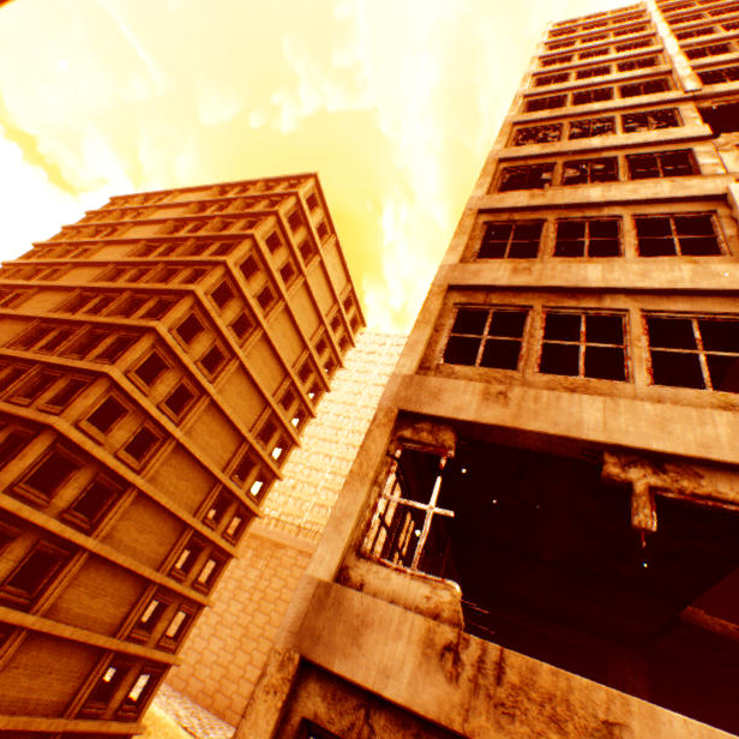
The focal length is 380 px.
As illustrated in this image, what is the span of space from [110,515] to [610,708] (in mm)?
21278

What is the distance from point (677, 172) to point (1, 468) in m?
26.3

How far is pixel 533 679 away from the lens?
3191mm

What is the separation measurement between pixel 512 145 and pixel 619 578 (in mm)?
11741

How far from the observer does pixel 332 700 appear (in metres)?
3.53

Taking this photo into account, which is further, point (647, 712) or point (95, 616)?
point (95, 616)

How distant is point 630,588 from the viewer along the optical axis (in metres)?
7.76

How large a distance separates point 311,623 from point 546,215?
8.63 metres

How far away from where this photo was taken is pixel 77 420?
16796mm

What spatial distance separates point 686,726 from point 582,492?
325 centimetres

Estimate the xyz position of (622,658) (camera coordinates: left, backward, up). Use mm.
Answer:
(-6886, -10420, -7849)

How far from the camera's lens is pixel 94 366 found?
17947 millimetres

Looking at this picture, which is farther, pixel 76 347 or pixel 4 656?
pixel 76 347

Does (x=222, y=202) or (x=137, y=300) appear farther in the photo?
(x=222, y=202)

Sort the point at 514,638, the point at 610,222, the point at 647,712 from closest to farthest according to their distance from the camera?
the point at 647,712 < the point at 610,222 < the point at 514,638

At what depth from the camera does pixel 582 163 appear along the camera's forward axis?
9725 millimetres

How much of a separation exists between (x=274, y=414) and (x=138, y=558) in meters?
11.8

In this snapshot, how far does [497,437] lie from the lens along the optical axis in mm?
5107

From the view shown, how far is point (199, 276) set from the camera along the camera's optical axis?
24.6 m

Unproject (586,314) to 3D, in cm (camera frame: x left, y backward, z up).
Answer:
(-350, -613, 88)

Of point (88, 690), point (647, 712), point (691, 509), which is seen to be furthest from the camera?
point (88, 690)

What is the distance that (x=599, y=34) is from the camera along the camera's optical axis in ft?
60.9

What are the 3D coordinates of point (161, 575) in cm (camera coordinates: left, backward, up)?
(1123, -2105, -1110)
